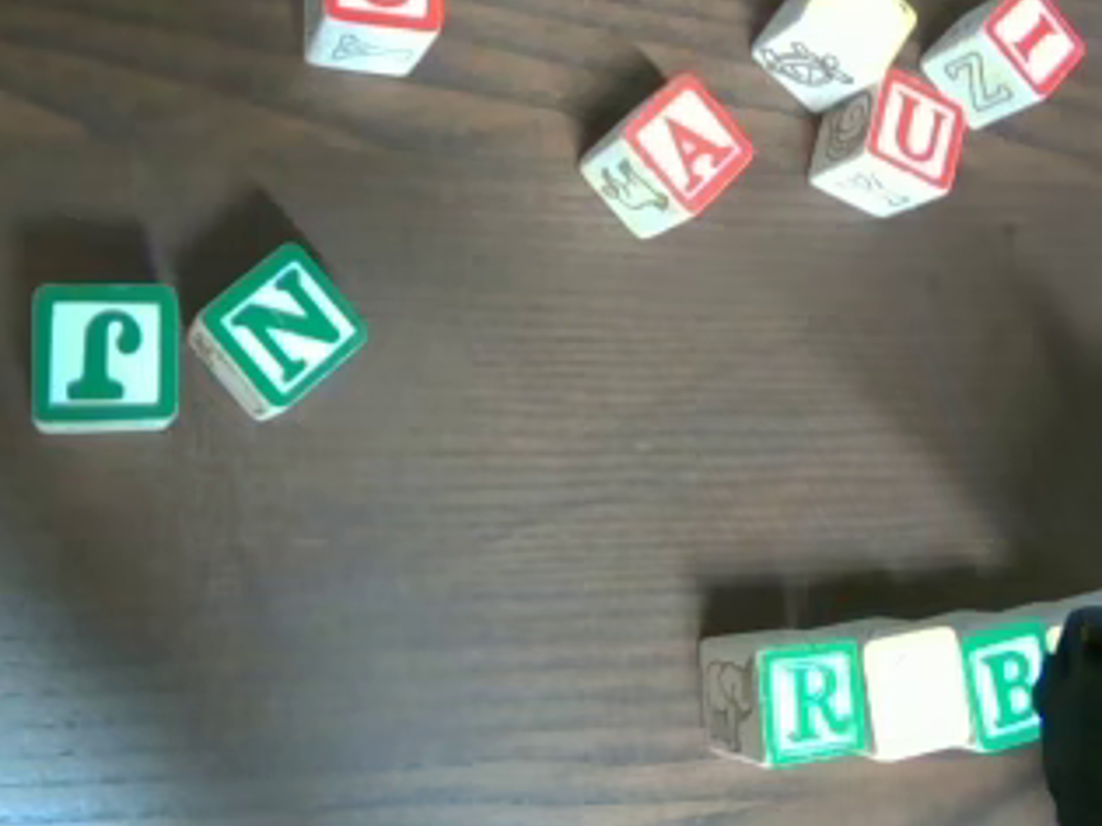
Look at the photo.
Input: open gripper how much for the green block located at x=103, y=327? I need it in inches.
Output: 1.2
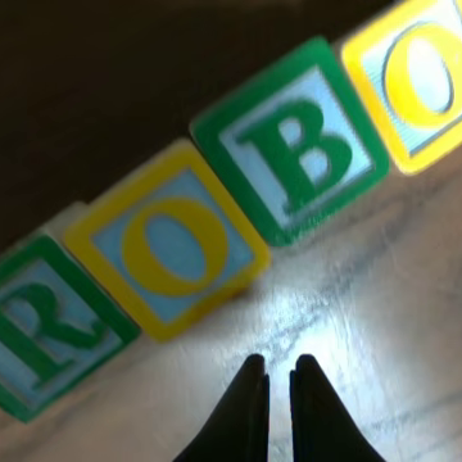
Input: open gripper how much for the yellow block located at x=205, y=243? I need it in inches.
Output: 1.1
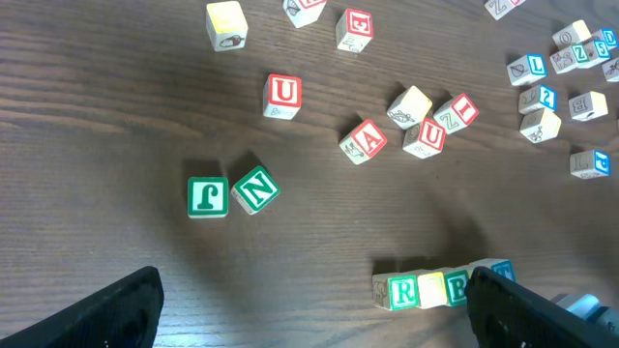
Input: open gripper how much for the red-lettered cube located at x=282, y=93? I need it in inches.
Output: 1.4
